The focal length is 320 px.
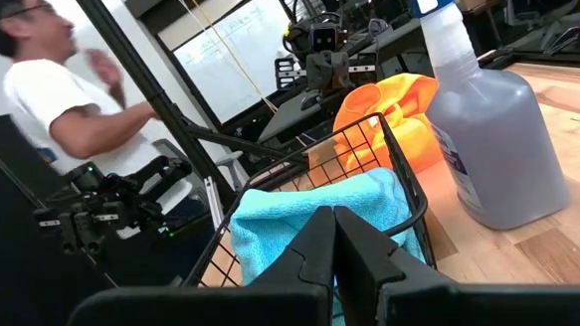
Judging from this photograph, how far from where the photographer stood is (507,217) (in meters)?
0.299

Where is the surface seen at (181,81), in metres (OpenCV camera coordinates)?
(-1.133, -0.861, 3.443)

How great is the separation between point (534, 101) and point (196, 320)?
0.331 meters

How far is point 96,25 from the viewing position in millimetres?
712

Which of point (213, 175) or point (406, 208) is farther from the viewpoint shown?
point (213, 175)

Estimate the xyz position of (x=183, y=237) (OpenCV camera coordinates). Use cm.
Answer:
(-30.0, 21.0, 92.5)

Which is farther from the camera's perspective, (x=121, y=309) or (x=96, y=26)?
(x=96, y=26)

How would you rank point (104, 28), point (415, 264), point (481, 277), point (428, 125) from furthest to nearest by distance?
point (104, 28), point (428, 125), point (481, 277), point (415, 264)

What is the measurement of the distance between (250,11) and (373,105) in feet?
10.376

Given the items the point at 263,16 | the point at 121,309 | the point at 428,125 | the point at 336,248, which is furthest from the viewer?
the point at 263,16

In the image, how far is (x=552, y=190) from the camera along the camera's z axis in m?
0.285

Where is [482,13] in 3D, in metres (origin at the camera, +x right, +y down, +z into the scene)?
(1.255, -0.979, 2.046)

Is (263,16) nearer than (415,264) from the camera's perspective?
No

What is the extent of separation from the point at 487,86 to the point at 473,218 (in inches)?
5.74

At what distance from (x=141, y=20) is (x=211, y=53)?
78.5 cm

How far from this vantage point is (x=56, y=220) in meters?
1.051

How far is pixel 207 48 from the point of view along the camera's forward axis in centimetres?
338.1

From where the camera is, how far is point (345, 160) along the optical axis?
0.520 metres

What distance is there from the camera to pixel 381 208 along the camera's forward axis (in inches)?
11.82

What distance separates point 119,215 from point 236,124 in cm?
269.4

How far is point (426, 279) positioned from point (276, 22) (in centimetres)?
357.7

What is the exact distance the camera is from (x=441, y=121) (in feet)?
0.990

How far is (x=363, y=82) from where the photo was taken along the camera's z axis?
0.584m
